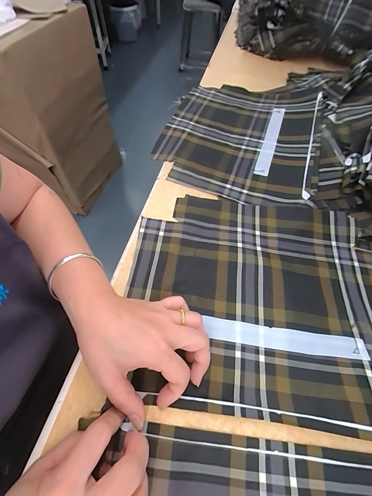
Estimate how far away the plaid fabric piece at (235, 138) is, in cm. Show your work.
Edges: (153, 147), (320, 147)
Physical size ≈ 32.2 cm
Size in the image = 320 - 153 = 167 px
Focal length ≈ 230 px
Distance from the camera = focal length * physical size / size in the image = 230 * 32.2 / 167 = 44.3 cm
